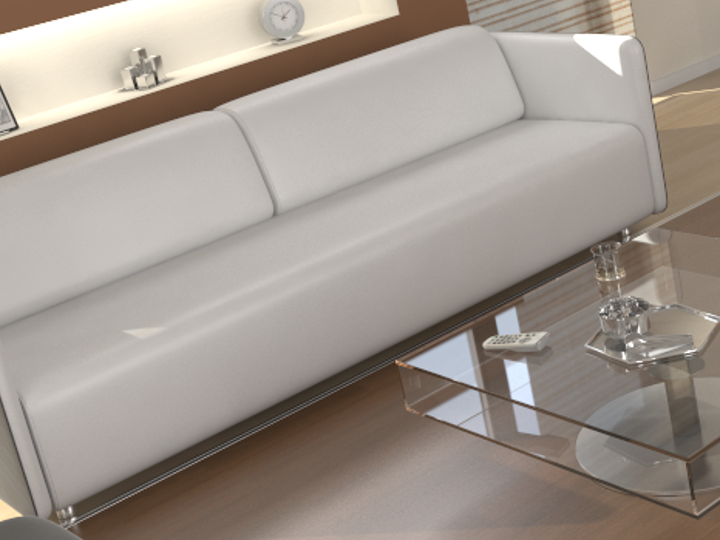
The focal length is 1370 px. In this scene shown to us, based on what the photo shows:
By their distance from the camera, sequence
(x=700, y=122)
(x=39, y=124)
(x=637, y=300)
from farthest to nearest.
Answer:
(x=700, y=122), (x=39, y=124), (x=637, y=300)

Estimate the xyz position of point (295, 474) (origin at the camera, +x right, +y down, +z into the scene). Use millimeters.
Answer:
(-153, 500, 3443)

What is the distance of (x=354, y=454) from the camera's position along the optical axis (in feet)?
11.4

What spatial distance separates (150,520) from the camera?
11.1 ft

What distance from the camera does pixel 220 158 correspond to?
4.18m

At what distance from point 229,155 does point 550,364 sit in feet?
5.14

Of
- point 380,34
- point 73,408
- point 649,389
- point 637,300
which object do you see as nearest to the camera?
point 649,389

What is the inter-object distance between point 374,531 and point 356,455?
384 mm

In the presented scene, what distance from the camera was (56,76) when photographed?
473 cm

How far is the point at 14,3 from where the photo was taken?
14.3 ft

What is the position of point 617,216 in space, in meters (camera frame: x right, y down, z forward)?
(0.82, -0.17, 4.32)

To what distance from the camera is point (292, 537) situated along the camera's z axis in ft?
10.4

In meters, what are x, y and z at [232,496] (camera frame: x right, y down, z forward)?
(-0.30, 0.54, 3.42)

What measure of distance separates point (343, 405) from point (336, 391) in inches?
4.1

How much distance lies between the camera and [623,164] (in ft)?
14.1

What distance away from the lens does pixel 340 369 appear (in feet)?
12.5

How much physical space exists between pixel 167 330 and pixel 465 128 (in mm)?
1536

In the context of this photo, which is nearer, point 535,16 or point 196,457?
point 196,457

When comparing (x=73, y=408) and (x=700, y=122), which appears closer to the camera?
(x=73, y=408)

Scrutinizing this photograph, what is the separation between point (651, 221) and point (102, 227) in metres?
1.81

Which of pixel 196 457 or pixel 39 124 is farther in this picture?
pixel 39 124

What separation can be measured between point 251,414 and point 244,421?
15 cm

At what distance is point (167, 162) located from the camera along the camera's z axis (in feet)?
13.5
